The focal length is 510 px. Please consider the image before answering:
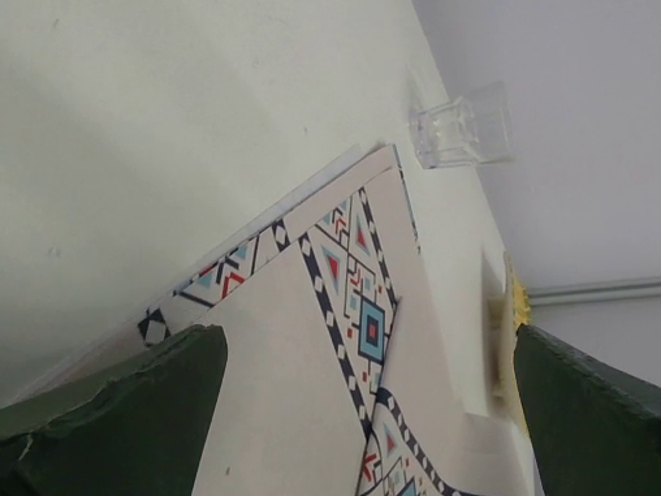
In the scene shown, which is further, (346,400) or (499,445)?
(499,445)

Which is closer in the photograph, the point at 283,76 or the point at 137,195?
the point at 137,195

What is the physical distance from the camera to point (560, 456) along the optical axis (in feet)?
0.350

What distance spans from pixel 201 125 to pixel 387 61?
0.670 feet

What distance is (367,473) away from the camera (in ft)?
0.777

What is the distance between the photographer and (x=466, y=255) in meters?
0.472

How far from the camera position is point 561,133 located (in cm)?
59.2

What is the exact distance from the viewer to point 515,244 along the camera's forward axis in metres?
0.798

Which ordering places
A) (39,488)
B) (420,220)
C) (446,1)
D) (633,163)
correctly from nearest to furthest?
(39,488), (420,220), (446,1), (633,163)

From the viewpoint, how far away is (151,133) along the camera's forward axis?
0.152 m

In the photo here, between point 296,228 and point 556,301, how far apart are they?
0.822m

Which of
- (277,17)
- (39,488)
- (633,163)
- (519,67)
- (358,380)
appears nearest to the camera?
(39,488)

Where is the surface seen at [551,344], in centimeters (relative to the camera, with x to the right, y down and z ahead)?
(5.3, 2.3, 11.7)

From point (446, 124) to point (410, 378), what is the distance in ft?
0.664

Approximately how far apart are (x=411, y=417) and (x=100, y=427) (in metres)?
0.241

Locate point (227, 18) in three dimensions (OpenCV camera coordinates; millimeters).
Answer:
(-37, -83, 191)

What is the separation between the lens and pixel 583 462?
9.5 centimetres

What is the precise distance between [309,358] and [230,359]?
4.8 cm

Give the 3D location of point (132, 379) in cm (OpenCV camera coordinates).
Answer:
(-3.8, 2.6, 10.0)

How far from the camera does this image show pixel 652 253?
76.3 centimetres

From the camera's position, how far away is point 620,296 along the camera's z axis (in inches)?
33.80

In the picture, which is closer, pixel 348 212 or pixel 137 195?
pixel 137 195

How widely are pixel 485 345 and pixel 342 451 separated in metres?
0.317
